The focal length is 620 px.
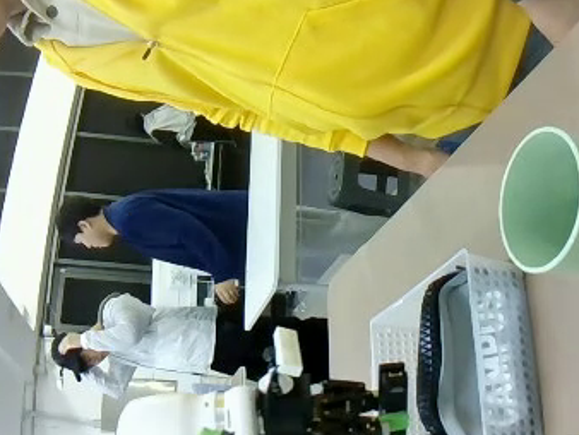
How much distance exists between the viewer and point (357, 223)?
2.88m

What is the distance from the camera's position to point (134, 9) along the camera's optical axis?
26.77 inches

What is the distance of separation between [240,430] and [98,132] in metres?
5.71

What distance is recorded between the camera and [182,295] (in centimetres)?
473.7

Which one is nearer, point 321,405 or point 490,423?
point 490,423

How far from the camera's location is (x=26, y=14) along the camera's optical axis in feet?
2.47

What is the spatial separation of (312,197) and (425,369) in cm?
229.3

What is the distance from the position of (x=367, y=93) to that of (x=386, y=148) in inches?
8.73

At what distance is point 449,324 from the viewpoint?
0.61m

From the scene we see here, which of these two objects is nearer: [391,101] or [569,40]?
[569,40]

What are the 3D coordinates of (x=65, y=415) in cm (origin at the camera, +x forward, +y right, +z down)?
(537.1, -212.6, 180.0)

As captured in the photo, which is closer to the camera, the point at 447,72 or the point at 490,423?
the point at 490,423

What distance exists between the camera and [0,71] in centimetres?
500.6

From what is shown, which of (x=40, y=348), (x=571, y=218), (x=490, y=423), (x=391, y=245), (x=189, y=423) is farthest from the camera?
(x=40, y=348)

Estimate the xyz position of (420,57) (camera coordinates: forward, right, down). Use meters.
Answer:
(0.727, 0.155, -0.196)

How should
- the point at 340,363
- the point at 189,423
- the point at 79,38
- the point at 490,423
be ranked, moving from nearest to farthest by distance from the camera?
the point at 490,423, the point at 189,423, the point at 79,38, the point at 340,363

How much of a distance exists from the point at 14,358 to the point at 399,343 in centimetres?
487.0

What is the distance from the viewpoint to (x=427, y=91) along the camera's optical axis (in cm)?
76.1

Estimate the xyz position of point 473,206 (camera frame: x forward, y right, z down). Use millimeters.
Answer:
(736, 224, -15)

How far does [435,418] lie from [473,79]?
43.9 cm

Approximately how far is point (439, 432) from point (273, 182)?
1.69 meters

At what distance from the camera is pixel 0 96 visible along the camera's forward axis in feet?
16.49

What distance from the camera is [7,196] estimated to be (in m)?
5.33
